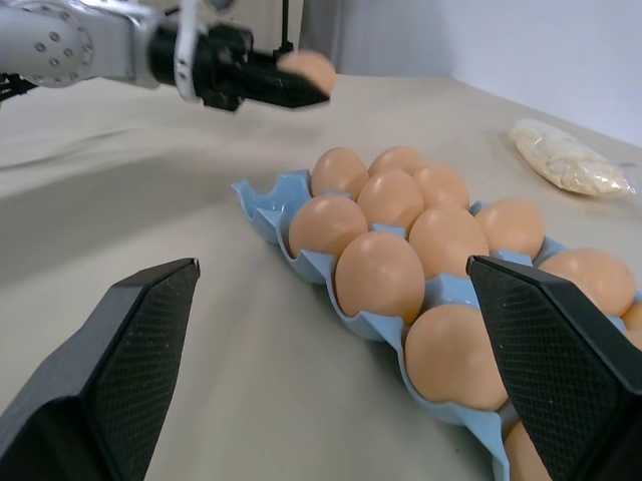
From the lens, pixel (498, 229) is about 0.232 m away.
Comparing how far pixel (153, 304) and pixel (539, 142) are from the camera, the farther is pixel (539, 142).
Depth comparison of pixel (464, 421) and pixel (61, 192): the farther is pixel (61, 192).
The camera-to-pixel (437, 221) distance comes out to 0.210 m.
